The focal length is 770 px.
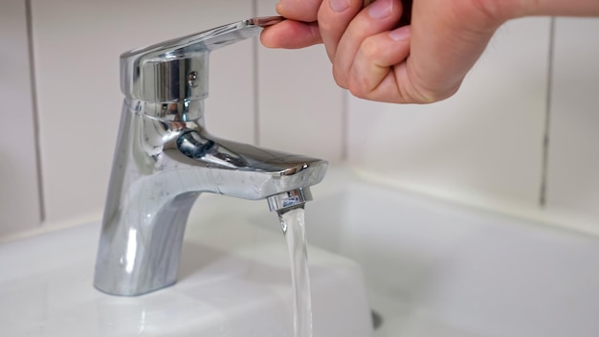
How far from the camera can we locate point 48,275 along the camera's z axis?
1.64ft

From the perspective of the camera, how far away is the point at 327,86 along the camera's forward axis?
0.72m

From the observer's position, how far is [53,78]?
0.53m

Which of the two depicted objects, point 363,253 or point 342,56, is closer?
point 342,56

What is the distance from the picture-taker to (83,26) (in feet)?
1.75

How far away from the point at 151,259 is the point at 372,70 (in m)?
0.18

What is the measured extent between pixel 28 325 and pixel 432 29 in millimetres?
281

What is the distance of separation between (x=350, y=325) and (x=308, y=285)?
9 centimetres

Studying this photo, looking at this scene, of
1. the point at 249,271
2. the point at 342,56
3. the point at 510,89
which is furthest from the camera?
the point at 510,89

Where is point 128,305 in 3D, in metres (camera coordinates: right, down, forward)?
(-0.10, 0.08, 0.47)

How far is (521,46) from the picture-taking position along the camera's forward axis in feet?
1.98

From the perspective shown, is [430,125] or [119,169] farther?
[430,125]

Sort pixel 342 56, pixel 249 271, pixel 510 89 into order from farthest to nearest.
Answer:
pixel 510 89 > pixel 249 271 > pixel 342 56

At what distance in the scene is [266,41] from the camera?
41cm

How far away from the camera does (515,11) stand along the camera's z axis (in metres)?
0.31

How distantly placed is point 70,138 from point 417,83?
27 centimetres

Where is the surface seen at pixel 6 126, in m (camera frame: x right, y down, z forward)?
(-0.19, -0.03, 0.51)

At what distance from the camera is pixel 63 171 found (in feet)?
1.80

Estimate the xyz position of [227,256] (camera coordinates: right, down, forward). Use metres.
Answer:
(-0.05, 0.06, 0.54)

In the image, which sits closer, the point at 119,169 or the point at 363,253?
the point at 119,169

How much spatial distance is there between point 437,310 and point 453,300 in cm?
2

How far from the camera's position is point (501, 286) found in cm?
60

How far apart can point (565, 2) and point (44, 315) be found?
33cm
